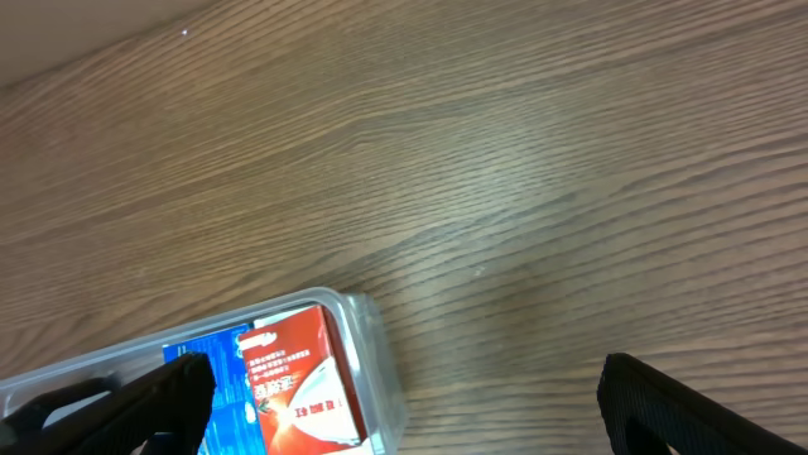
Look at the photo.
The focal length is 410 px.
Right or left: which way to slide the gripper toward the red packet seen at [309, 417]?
left
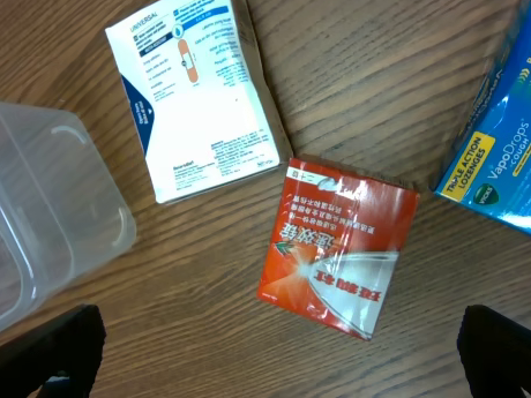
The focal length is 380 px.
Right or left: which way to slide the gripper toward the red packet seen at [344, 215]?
right
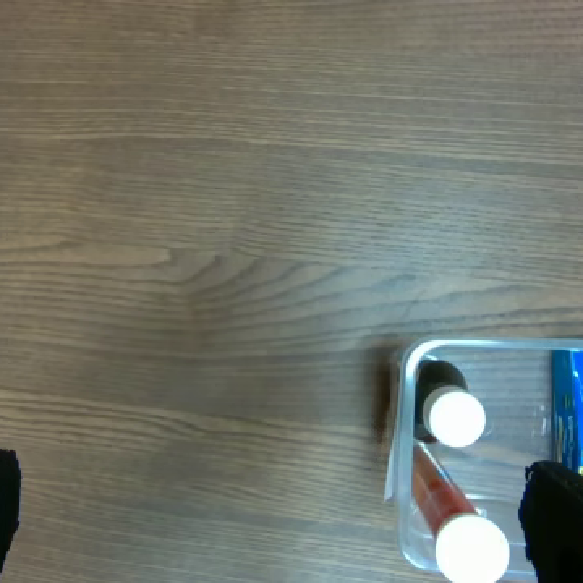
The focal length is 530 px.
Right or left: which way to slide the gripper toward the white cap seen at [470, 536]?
right
